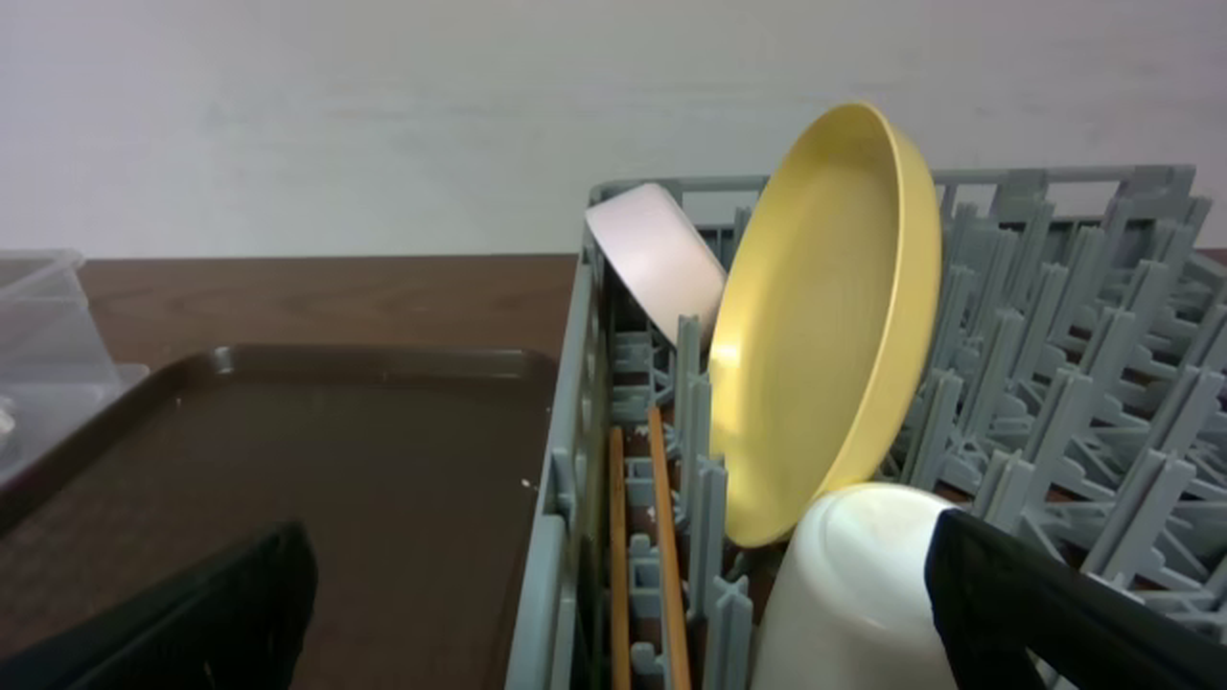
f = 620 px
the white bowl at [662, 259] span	3.8 inches
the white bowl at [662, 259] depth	13.6 inches
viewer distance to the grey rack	10.6 inches
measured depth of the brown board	14.9 inches
